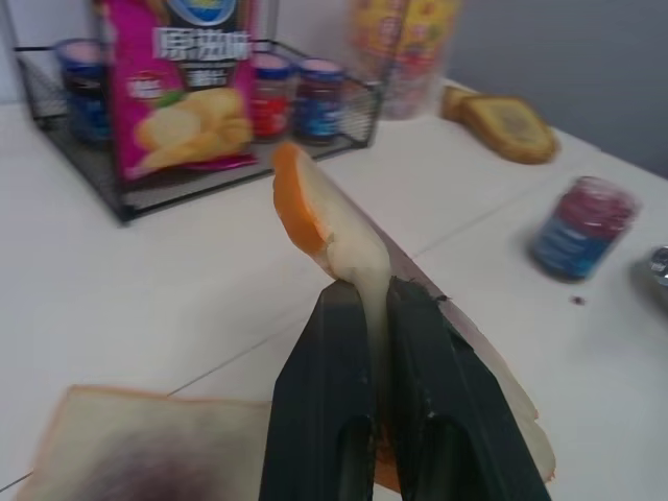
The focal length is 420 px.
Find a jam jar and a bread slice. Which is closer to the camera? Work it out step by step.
Jam jar: at (320, 75), depth ≈ 43.5 cm
Bread slice: at (506, 124), depth ≈ 58.7 cm
Compare the depths: 43.5 < 58.7
Closer: jam jar
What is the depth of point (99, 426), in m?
0.189
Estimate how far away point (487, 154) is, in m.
0.562
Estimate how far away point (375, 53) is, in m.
0.536
